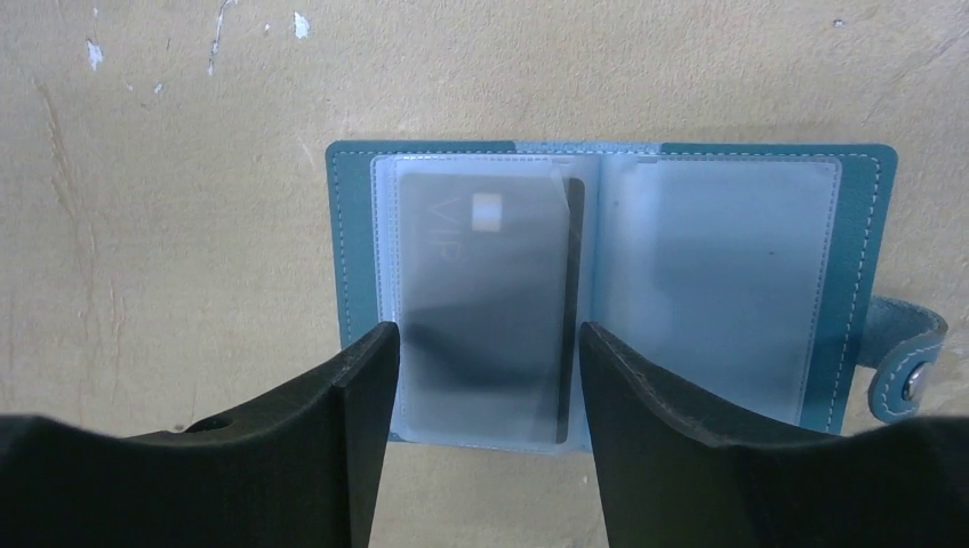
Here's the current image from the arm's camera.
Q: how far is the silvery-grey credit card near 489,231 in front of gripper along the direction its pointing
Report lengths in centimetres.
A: 2.0 centimetres.
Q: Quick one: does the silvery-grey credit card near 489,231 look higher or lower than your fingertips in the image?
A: Higher.
